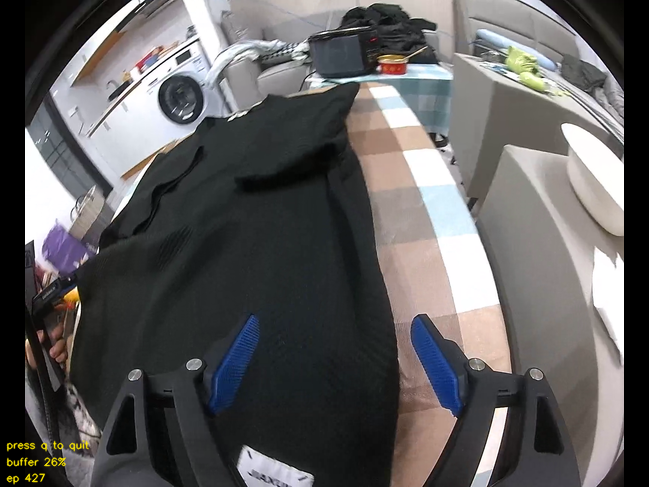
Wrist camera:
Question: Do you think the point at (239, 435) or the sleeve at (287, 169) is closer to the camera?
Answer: the point at (239, 435)

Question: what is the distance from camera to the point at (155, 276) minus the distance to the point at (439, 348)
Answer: ~15.2 cm

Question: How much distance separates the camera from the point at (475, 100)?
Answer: ~44.1 cm

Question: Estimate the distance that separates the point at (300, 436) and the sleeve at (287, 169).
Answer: ~26.8 cm

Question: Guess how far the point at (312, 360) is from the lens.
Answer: ~15.6 cm

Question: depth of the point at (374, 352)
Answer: ~14.9 cm

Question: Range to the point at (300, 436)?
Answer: ~12.4 cm

